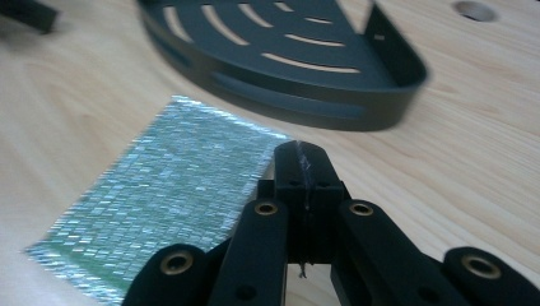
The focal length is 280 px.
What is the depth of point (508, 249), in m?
0.16
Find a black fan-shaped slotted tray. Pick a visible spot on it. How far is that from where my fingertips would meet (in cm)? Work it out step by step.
Where the fingertips would meet: at (291, 168), depth ≈ 11.2 cm
Black fan-shaped slotted tray: at (277, 54), depth ≈ 25.9 cm
Forward = object depth - fingertip depth = 25.9 - 11.2 = 14.7 cm
Right of the fingertips ≈ -0.2 cm
Down from the fingertips ≈ -9.9 cm
Total distance = sqrt(forward^2 + right^2 + down^2) = sqrt(14.7^2 + (-0.2)^2 + (-9.9)^2) = 17.7 cm
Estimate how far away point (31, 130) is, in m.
0.20
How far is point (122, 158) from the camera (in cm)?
18.3
